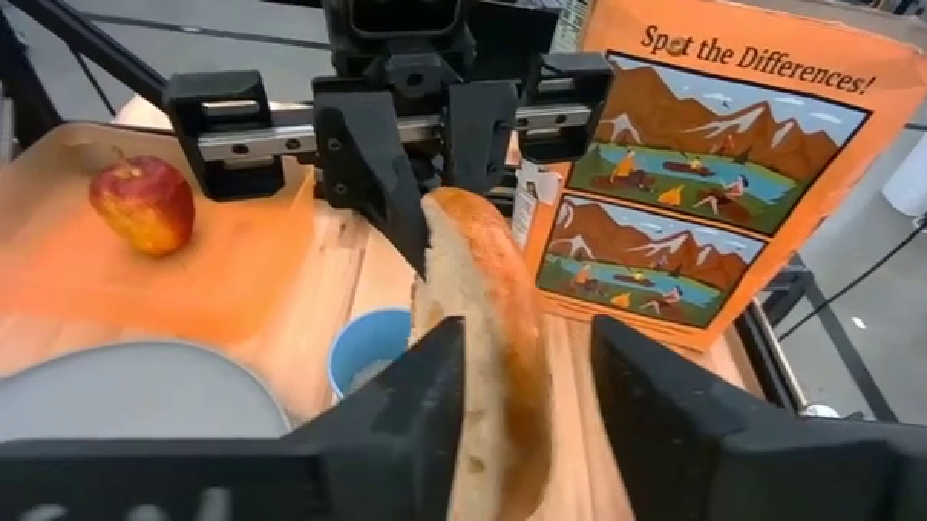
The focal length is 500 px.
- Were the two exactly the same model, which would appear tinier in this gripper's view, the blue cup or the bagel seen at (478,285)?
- The blue cup
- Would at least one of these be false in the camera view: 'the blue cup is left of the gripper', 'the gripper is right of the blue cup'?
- No
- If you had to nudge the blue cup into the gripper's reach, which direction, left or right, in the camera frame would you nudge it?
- Right
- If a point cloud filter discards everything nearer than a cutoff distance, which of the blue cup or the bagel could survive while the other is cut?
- The blue cup
